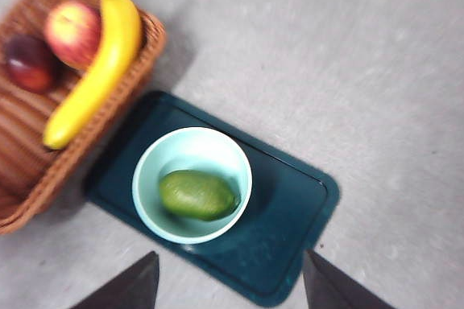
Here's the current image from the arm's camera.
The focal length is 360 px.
> Estimate the straight-line distance from the gripper tips to the bowl near [197, 148]. (Unit: m) No need to be exact.
Roughly 0.29 metres.
> Estimate the straight-line distance from the gripper tips to the basket near [17, 176]. (Unit: m) No need to be exact.
Roughly 0.40 metres.
